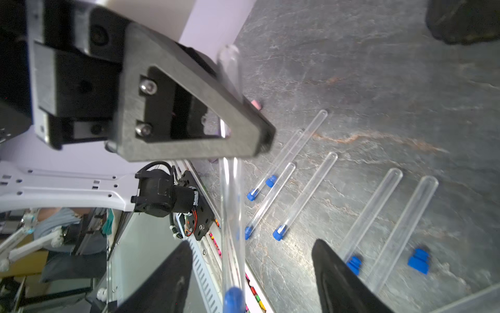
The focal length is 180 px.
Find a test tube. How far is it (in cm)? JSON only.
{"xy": [302, 198], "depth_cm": 28.4}
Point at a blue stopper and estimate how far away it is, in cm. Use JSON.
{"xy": [233, 297], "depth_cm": 10.1}
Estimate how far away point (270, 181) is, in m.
0.322
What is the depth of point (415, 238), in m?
0.195
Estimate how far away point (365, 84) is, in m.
0.278
